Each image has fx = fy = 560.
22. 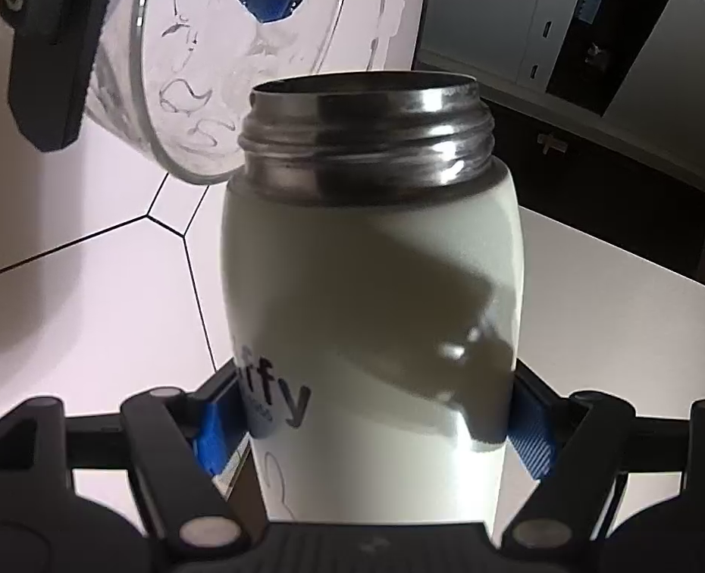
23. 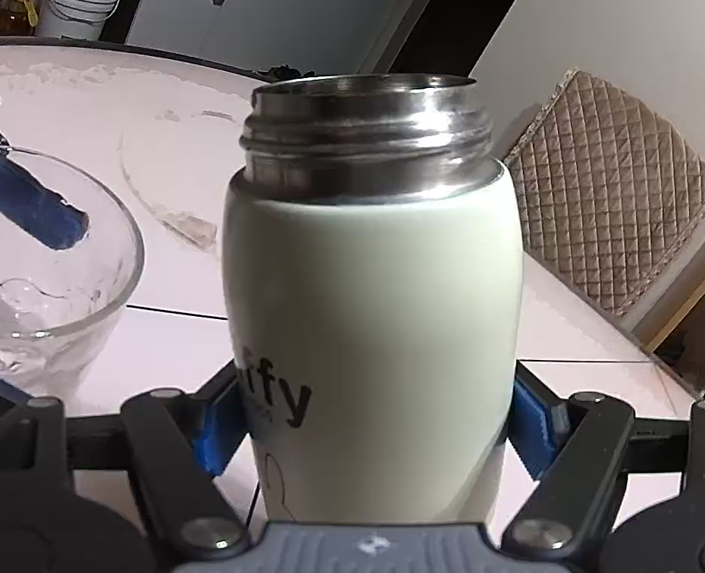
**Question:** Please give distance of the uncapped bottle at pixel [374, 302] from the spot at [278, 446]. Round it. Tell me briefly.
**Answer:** About 4 centimeters apart.

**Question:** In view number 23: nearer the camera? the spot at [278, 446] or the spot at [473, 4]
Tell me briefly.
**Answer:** The spot at [278, 446], I think.

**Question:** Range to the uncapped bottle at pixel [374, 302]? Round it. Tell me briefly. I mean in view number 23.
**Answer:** Around 9 centimeters.

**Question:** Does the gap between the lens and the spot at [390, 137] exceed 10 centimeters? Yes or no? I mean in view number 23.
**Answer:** no

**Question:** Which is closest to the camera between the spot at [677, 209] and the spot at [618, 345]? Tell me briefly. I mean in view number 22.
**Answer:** The spot at [618, 345] is the nearer one.

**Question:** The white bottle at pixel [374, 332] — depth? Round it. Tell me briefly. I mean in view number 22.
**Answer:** 9 centimeters, roughly.

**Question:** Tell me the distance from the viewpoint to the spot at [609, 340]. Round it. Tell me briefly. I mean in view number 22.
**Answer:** I'd say 135 centimeters.

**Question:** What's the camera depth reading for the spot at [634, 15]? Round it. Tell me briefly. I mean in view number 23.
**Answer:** Somewhere near 110 centimeters.

